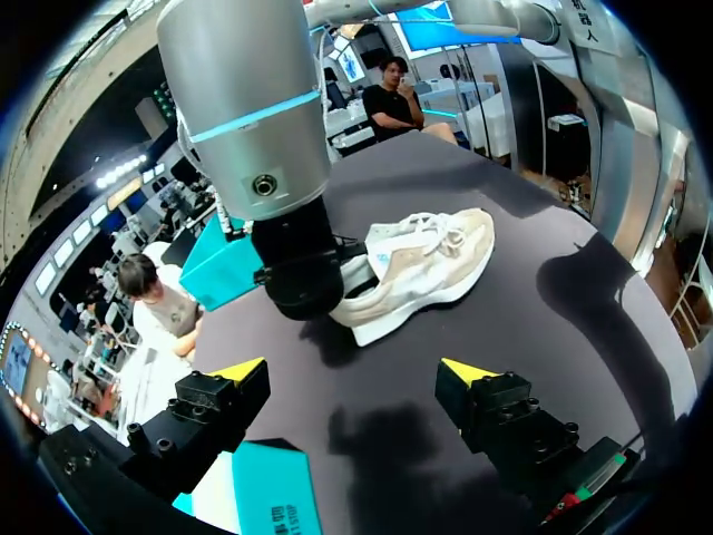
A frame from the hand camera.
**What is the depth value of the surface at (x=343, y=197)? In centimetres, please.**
71.4 cm, roughly.

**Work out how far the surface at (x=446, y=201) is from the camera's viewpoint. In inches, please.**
Around 20.0 in.

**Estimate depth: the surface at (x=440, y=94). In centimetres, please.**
It's 165.6 cm away.

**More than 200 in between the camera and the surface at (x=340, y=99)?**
No

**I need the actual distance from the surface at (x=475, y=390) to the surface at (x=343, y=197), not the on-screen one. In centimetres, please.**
Looks like 70.5 cm.

